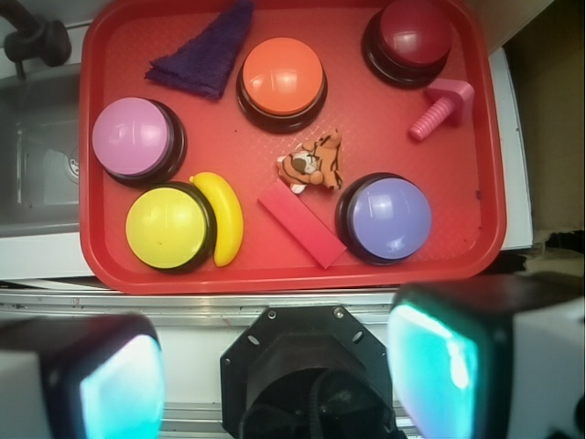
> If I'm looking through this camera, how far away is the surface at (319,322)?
27.2 cm
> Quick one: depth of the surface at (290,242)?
29.3 cm
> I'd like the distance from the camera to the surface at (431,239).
29.6 cm
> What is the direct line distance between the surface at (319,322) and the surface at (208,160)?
18.6 cm
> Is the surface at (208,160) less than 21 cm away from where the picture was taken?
nope
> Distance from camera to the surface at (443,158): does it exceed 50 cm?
nope
